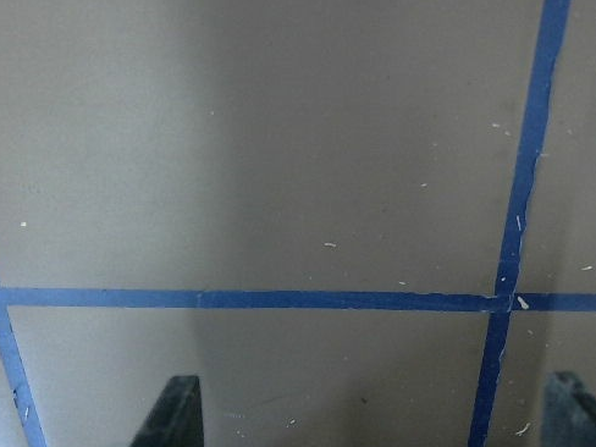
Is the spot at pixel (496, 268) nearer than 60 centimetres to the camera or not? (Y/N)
Y.
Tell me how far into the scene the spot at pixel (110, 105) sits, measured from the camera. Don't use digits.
Twenty-three centimetres.
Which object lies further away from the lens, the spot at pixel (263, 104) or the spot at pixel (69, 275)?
The spot at pixel (69, 275).
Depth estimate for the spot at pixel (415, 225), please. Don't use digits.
Twenty-five centimetres.
